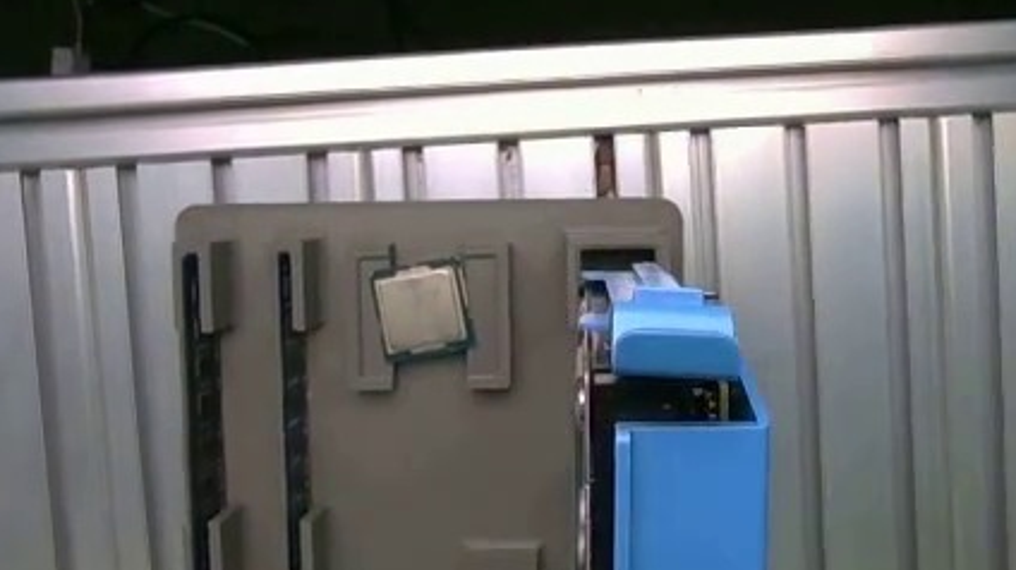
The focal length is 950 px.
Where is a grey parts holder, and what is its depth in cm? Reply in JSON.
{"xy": [367, 482], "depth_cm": 39.1}
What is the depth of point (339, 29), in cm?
121.8
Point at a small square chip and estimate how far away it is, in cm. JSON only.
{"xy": [420, 300], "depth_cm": 37.6}
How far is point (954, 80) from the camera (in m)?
0.396
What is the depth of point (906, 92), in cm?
39.6
